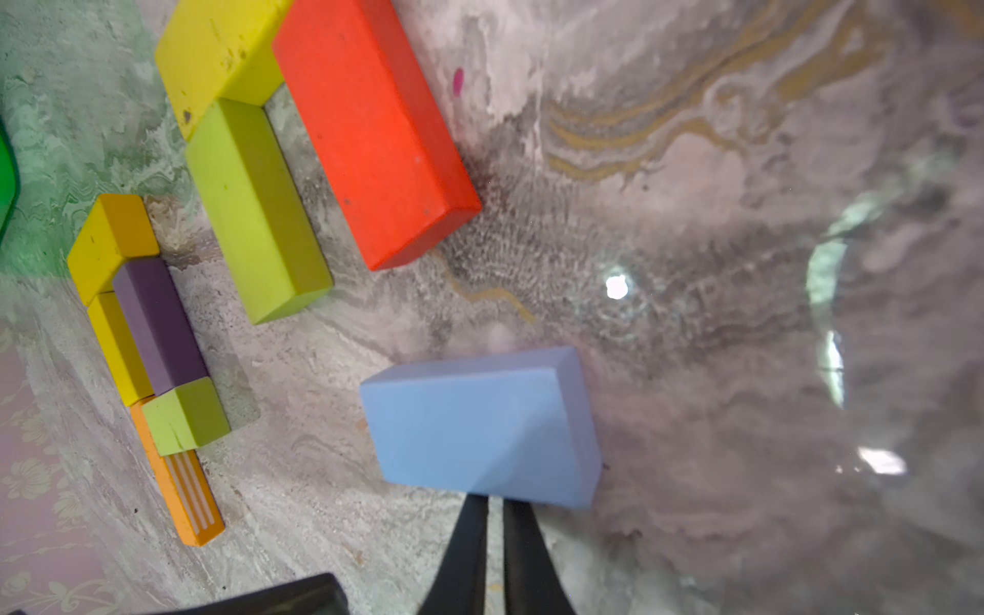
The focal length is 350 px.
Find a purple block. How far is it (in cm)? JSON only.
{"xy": [141, 283], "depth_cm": 16.7}
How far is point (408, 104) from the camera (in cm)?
7.3
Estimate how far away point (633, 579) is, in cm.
8.5
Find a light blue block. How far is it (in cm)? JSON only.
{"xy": [476, 426], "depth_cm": 7.8}
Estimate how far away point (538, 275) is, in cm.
8.0
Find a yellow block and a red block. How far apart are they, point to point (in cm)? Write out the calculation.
Yellow block: at (114, 240), depth ≈ 16.4 cm
Red block: at (401, 184), depth ≈ 7.5 cm
Offset in the image plane ≈ 16.0 cm
Depth offset = 16.4 − 7.5 = 8.9 cm
Distance = √(offset in the image plane² + depth offset²) = √(16.0² + 8.9²) = 18.3 cm
